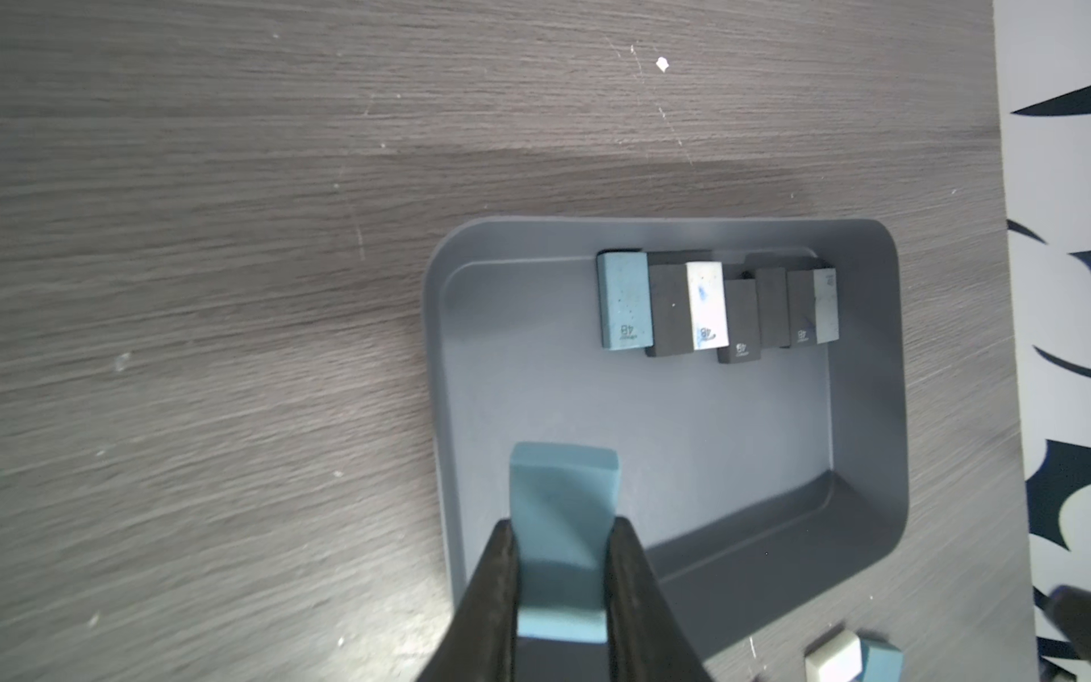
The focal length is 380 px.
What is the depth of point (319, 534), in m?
0.149
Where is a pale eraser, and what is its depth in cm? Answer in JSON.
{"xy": [838, 657], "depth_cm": 26.1}
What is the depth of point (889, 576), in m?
0.299
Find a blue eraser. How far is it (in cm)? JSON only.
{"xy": [566, 479], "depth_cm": 7.5}
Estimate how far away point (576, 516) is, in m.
0.076
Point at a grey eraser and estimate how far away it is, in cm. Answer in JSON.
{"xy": [740, 290], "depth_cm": 22.0}
